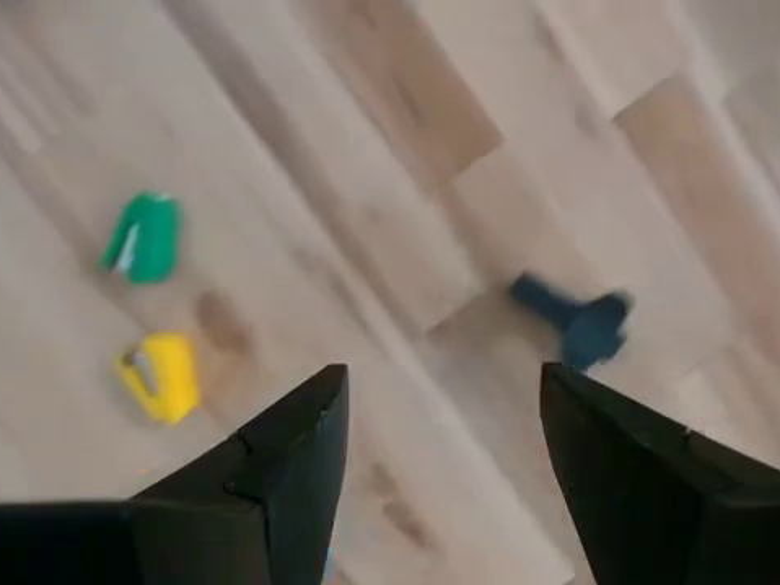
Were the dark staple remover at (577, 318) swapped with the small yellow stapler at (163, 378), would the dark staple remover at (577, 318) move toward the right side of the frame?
no

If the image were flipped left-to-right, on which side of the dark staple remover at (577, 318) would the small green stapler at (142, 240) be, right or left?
right

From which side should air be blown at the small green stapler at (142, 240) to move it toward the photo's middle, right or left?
left

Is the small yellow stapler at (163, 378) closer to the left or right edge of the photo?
left

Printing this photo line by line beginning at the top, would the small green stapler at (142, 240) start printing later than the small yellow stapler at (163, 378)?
no

